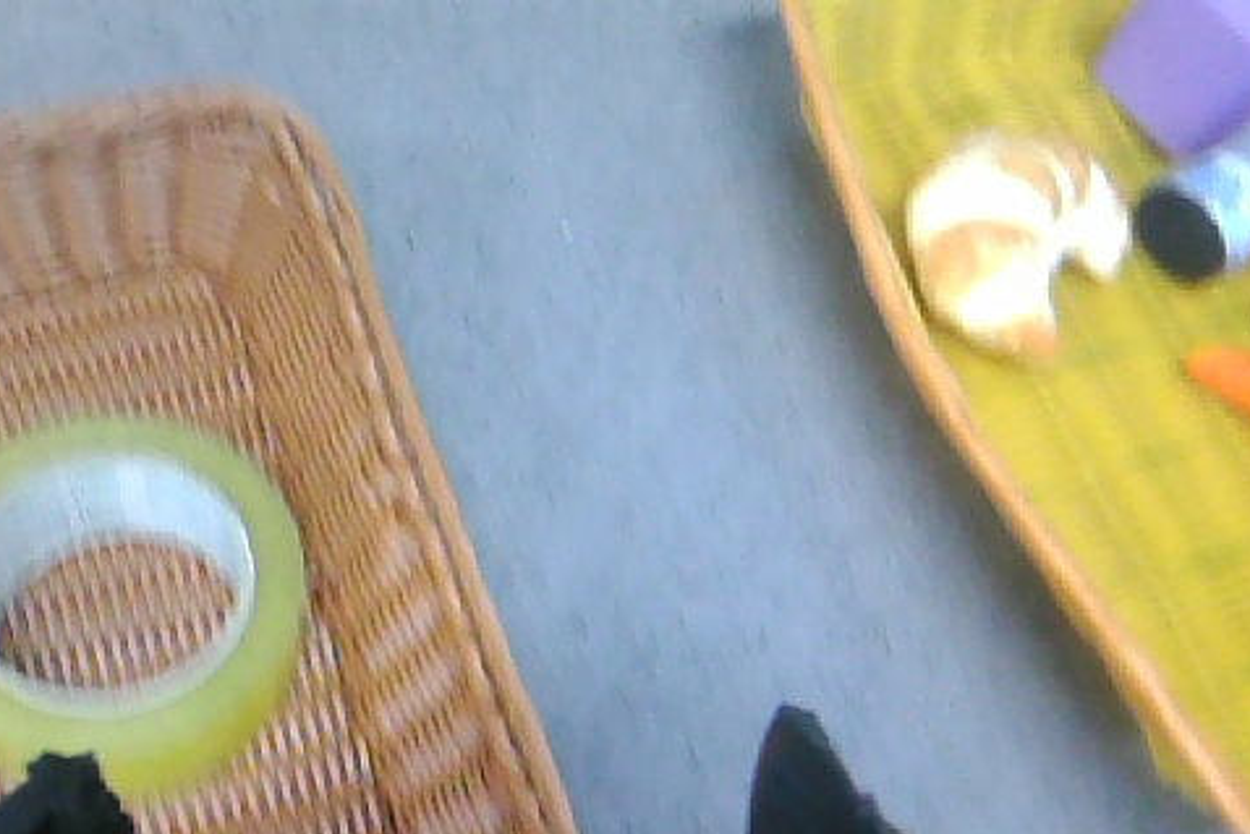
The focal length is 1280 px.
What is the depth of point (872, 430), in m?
0.49
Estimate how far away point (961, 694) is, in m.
0.45
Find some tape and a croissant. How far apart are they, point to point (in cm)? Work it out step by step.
Tape: at (53, 495), depth ~ 37.9 cm
Croissant: at (1010, 207), depth ~ 46.8 cm
Offset in the image plane ~ 33.7 cm
Depth offset = 46.8 - 37.9 = 8.9 cm
Distance = sqrt(offset in the image plane**2 + depth offset**2) = sqrt(33.7**2 + 8.9**2) = 34.9 cm
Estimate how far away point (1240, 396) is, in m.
0.49
